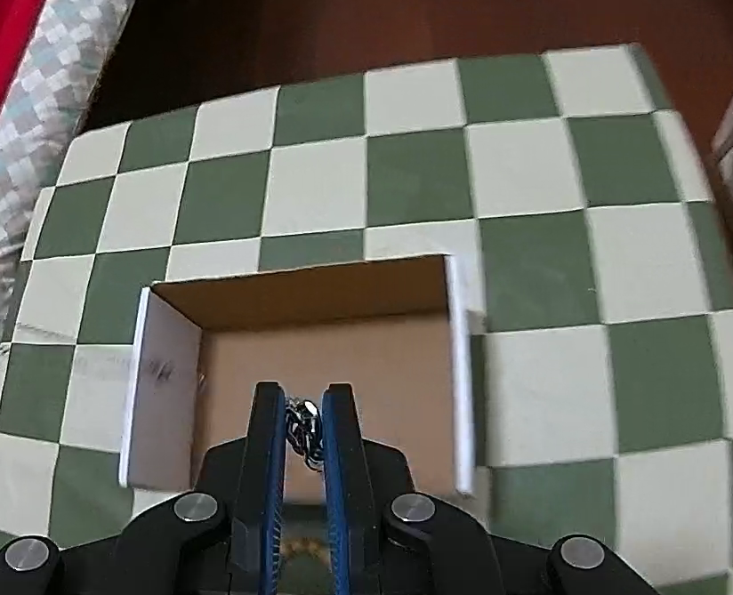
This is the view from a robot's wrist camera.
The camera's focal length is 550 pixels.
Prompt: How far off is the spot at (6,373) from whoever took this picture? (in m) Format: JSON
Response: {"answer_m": 0.380}

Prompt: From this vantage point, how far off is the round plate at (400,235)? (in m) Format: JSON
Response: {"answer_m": null}

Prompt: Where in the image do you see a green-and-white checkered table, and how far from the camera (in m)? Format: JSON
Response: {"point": [378, 180], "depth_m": 0.379}

